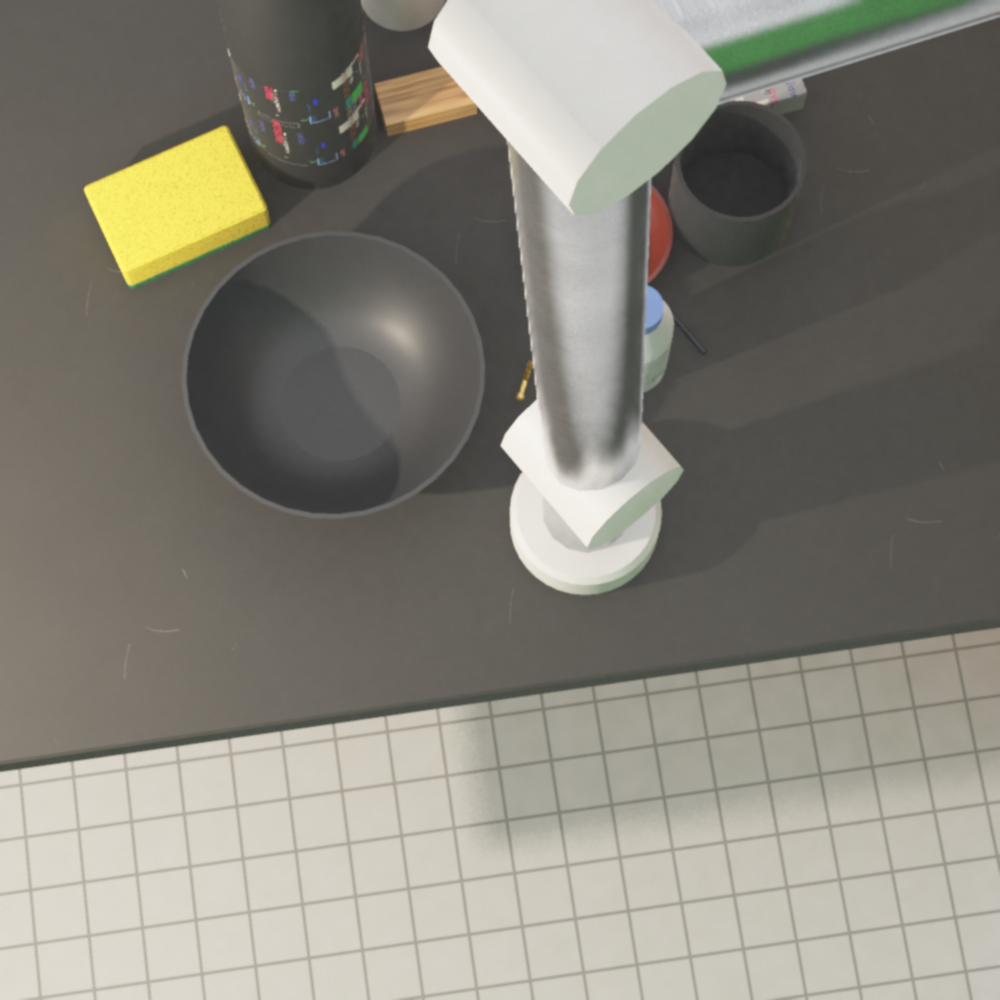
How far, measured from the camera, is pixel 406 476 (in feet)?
5.123

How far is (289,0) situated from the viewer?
1403 millimetres

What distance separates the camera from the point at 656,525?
154.4 centimetres

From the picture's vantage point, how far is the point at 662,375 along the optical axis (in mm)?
1602

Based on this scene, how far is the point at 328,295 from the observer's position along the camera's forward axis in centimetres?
159.9

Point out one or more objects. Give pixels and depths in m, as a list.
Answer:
- sponge (178,207): 1.604 m

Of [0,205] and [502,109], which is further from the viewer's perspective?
[0,205]

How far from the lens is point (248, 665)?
5.099ft

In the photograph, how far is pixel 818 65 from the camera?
90.3 centimetres

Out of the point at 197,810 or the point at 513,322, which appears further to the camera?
the point at 197,810

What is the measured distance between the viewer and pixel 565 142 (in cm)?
84.5

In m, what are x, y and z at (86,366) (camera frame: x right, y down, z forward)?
(-0.280, -0.090, 1.610)

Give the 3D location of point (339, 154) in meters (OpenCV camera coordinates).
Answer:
(-0.108, -0.233, 1.602)

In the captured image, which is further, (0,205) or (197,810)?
(197,810)

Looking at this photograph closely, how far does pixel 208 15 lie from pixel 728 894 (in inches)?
39.41

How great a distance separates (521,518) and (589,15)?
2.382 feet

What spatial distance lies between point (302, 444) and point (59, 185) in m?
0.256

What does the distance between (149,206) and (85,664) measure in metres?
0.311
